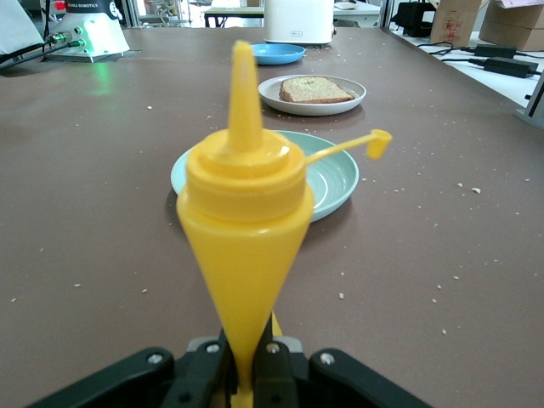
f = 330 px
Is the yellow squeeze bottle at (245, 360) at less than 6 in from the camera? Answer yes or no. yes
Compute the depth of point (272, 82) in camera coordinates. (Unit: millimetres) 654 mm
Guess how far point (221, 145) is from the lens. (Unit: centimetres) 9.1 cm
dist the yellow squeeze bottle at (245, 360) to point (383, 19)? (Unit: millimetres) 1694 mm
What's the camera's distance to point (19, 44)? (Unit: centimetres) 82.5 cm
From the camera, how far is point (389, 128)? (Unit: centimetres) 51.4 cm
